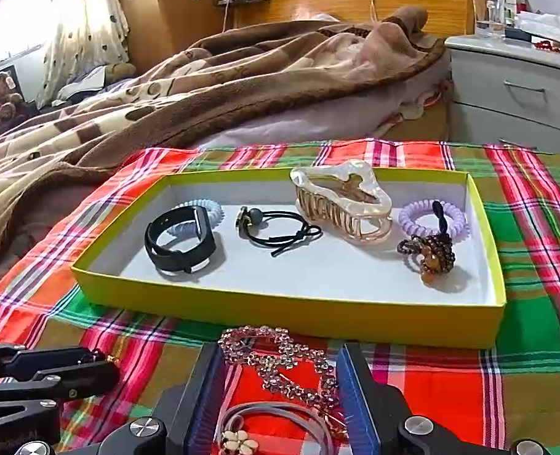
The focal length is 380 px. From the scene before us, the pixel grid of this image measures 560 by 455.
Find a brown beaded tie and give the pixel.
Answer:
(430,255)

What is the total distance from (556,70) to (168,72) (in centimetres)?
124.6

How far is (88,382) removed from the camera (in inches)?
6.65

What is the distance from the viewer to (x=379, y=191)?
0.263m

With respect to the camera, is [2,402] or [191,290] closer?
[2,402]

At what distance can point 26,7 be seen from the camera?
6.011ft

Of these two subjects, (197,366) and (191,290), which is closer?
(197,366)

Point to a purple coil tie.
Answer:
[430,215]

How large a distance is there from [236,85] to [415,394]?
0.647 meters

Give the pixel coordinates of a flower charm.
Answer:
[274,452]

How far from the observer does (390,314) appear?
6.99 inches

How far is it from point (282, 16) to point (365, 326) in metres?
1.884

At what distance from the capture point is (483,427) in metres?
0.139

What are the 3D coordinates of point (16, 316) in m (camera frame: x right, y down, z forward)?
(-0.217, 0.068, 0.251)

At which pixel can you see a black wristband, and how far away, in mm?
(181, 237), 314 mm

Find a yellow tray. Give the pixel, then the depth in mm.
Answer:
[280, 304], 193 mm

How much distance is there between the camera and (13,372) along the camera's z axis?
0.517 feet

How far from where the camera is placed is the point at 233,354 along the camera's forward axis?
12.6 centimetres

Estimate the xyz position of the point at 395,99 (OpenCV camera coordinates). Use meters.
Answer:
(0.253, -0.286, 0.777)

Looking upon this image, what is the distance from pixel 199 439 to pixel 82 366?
0.432ft

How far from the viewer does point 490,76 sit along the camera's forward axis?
0.738 metres

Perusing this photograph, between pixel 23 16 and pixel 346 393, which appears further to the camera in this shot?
pixel 23 16
